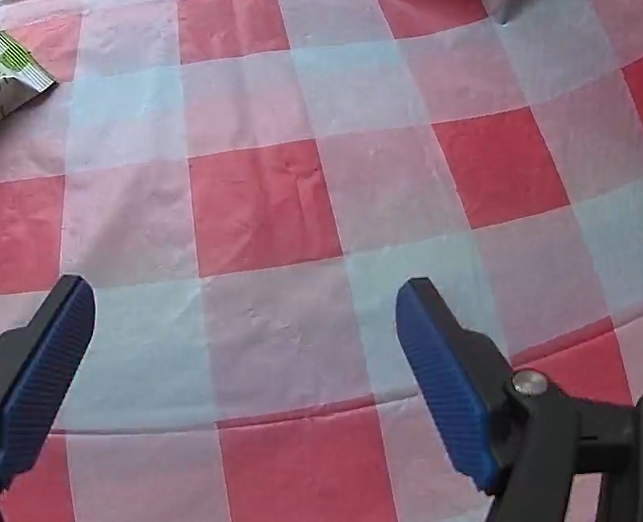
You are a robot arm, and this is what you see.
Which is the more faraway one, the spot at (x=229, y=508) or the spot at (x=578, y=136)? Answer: The spot at (x=578, y=136)
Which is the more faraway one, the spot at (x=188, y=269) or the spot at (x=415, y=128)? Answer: The spot at (x=415, y=128)
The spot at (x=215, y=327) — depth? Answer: ~7.1 inches
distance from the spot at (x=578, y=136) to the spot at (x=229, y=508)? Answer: ~8.9 inches
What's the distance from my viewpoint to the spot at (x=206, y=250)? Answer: ~7.5 inches
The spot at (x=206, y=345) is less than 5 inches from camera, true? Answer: No
